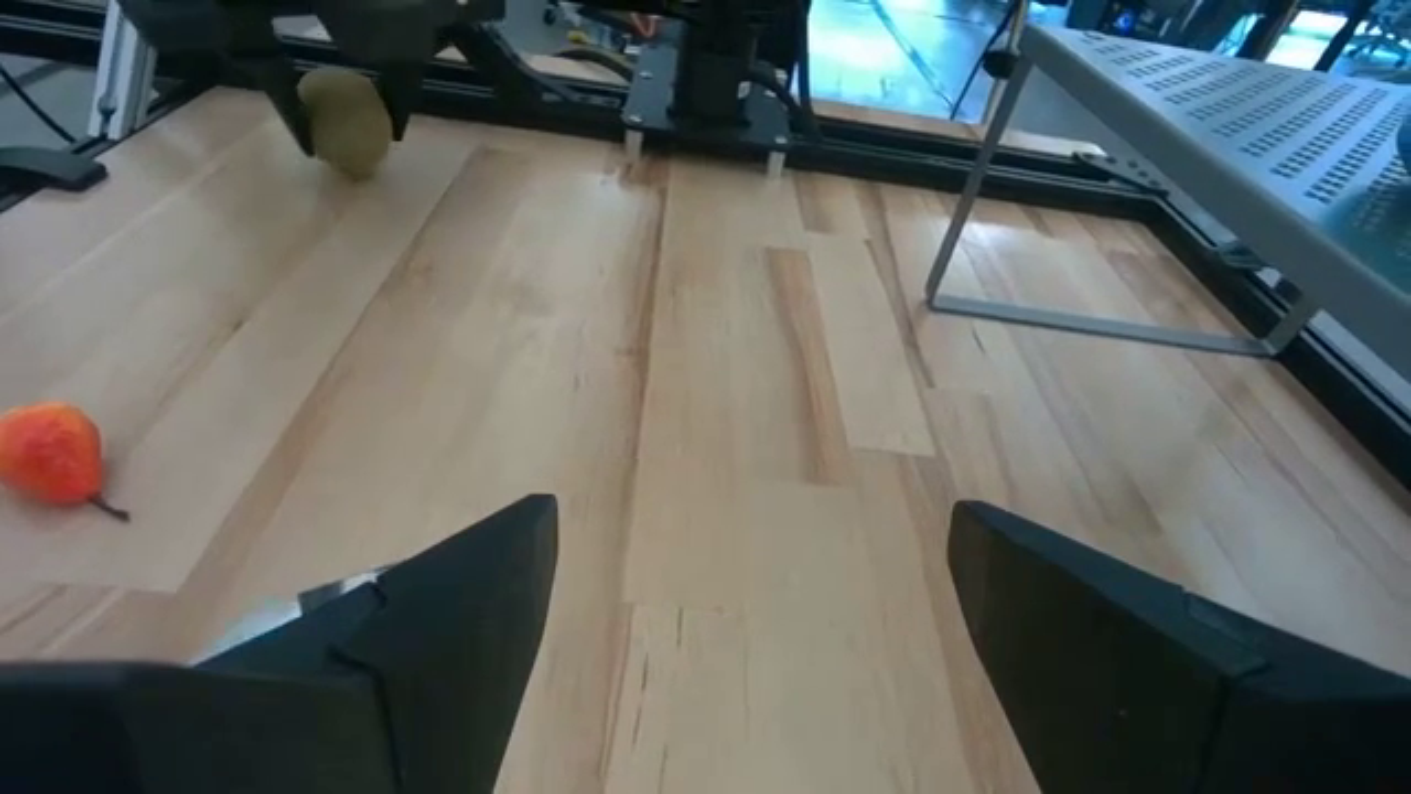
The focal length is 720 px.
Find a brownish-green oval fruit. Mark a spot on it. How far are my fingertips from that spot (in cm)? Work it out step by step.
Where the fingertips would meet: pixel (768, 524), depth ≈ 10.9 cm
Brownish-green oval fruit: pixel (349, 124), depth ≈ 41.8 cm
Forward = object depth - fingertip depth = 41.8 - 10.9 = 30.9 cm
Right of the fingertips ≈ -21.6 cm
Down from the fingertips ≈ -18.2 cm
Straight-line distance = sqrt(forward^2 + right^2 + down^2) = sqrt(30.9^2 + (-21.6)^2 + (-18.2)^2) = 41.9 cm
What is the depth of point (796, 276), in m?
0.431
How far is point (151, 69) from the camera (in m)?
0.460
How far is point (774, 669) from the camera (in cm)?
23.5
